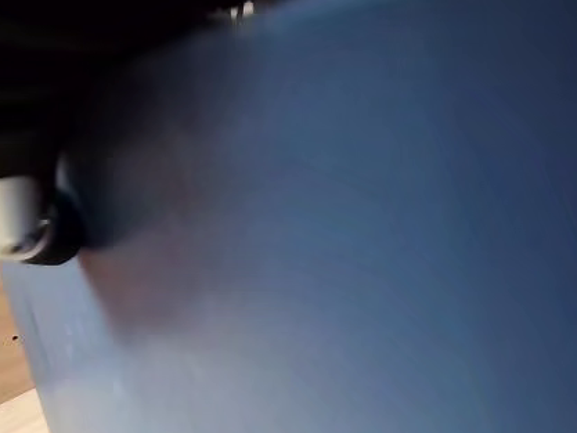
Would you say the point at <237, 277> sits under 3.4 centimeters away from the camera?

no

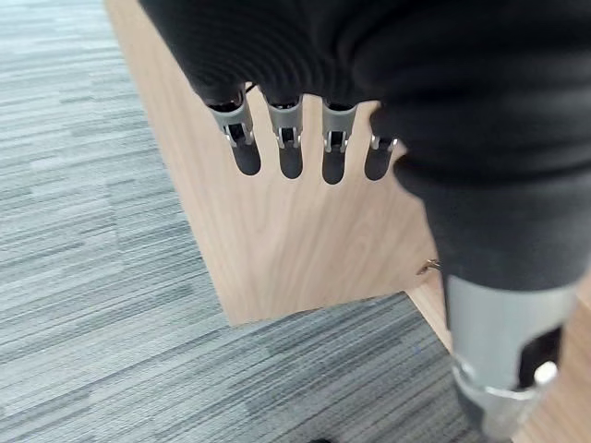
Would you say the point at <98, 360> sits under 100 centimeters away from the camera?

yes

